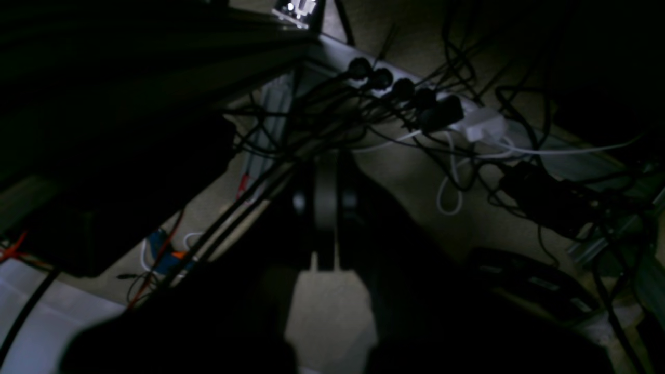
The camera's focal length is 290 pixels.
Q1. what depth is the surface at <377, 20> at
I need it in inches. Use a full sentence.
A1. Along the camera's viewing axis, the surface at <377, 20> is 20.6 in out.

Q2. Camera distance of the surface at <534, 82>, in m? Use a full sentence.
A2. From the viewpoint of this photo, the surface at <534, 82> is 0.528 m away.

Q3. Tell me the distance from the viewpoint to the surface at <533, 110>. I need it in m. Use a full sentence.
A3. The depth of the surface at <533, 110> is 0.548 m.

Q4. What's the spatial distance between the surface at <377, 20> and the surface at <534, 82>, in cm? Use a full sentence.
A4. The surface at <377, 20> and the surface at <534, 82> are 31.4 cm apart.

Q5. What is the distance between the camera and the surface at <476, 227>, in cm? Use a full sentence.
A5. Measured from the camera, the surface at <476, 227> is 66.5 cm away.

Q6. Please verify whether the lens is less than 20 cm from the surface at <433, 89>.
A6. No.

